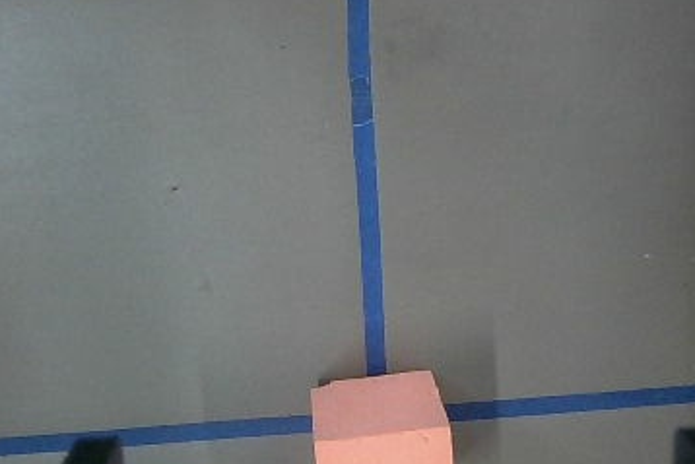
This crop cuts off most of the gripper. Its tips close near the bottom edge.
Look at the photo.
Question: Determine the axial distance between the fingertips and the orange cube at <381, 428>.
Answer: 237 millimetres.

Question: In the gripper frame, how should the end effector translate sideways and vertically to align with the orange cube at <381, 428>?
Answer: Right by 12 millimetres / down by 104 millimetres.

